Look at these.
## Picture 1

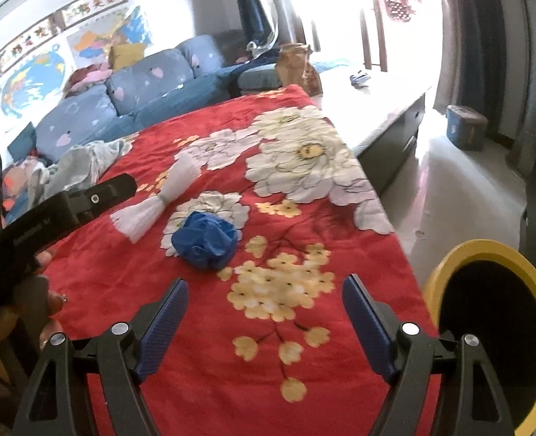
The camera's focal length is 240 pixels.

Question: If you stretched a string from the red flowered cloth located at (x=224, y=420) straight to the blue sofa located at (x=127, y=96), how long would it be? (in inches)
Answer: 105.4

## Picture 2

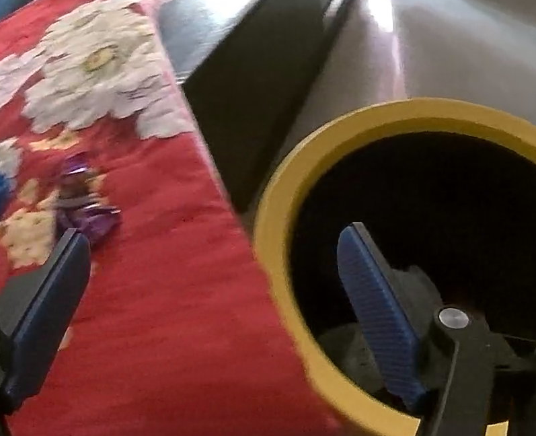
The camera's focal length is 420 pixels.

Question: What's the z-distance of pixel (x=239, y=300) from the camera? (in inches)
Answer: 7.4

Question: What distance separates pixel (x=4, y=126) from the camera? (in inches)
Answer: 13.1

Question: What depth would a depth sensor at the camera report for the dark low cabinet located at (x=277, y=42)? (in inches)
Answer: 33.4

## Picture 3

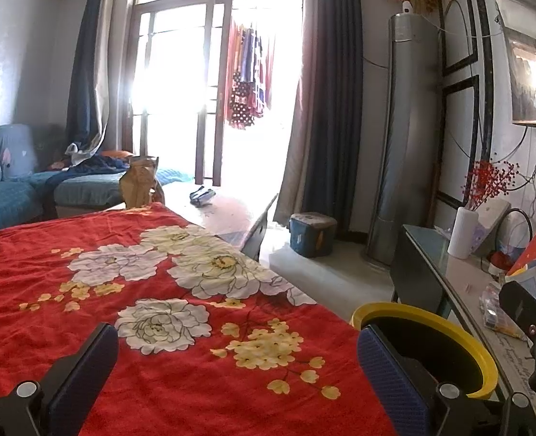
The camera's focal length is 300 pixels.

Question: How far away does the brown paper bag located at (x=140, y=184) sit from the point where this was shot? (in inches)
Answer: 42.4

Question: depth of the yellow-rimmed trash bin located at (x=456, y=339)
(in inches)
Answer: 16.7

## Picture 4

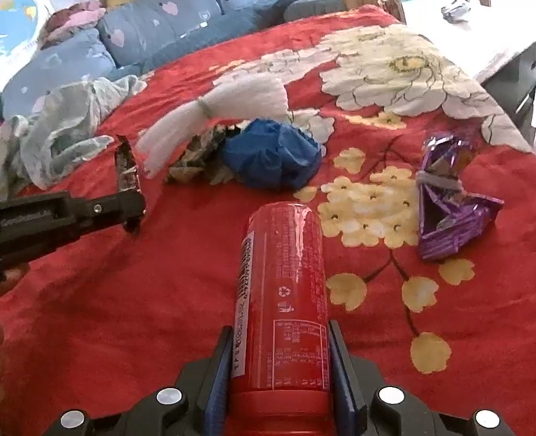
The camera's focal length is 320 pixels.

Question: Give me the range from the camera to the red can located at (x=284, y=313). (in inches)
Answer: 3.8

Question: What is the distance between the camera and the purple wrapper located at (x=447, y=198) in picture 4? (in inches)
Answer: 5.5

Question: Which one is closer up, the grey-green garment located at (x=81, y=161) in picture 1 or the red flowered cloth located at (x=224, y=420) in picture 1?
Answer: red flowered cloth

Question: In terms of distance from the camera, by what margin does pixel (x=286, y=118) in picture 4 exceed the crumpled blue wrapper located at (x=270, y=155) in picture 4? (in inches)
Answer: 3.1

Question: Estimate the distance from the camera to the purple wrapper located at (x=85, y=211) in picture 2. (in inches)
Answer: 8.9

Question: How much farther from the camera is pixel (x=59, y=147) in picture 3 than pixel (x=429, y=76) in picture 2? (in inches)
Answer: 52.4

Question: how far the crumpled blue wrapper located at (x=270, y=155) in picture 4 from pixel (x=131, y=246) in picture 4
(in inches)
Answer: 4.5

